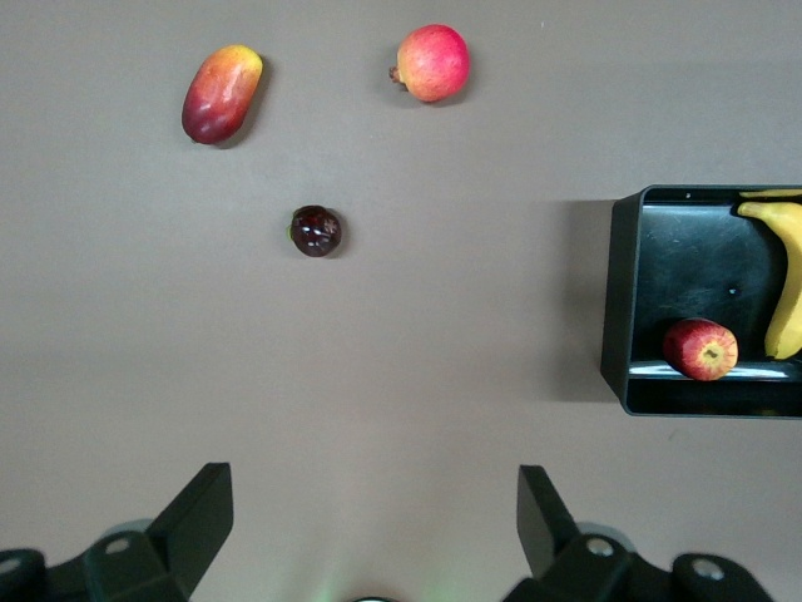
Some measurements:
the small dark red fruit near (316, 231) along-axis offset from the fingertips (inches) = 16.0
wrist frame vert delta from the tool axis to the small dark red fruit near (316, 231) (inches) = up: 4.5
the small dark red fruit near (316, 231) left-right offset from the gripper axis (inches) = left: 3.6
